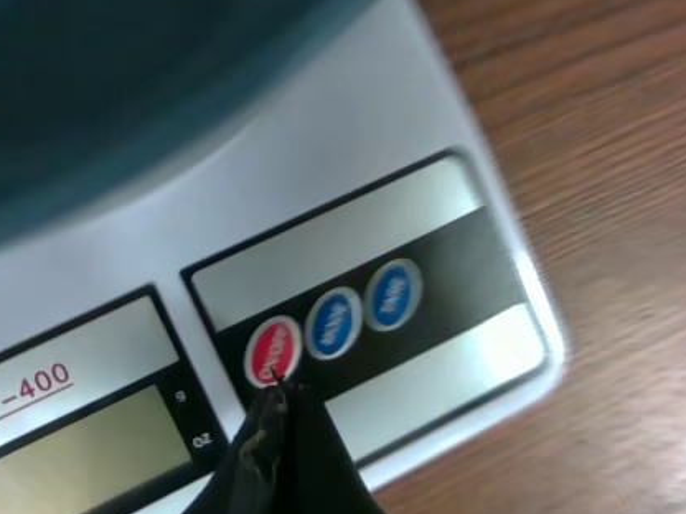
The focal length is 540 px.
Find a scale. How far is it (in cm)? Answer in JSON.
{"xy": [25, 389], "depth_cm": 10.9}
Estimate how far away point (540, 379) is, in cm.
12.2
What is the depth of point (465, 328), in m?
0.120
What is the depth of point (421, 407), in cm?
11.9
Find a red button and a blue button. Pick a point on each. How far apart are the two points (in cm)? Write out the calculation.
Red button: at (274, 346), depth ≈ 11.5 cm
Blue button: at (394, 285), depth ≈ 11.8 cm
Difference in the image plane ≈ 2.9 cm
Depth difference = 11.8 − 11.5 = 0.3 cm
Distance = √(difference in the image plane² + depth difference²) = √(2.9² + 0.3²) = 2.9 cm
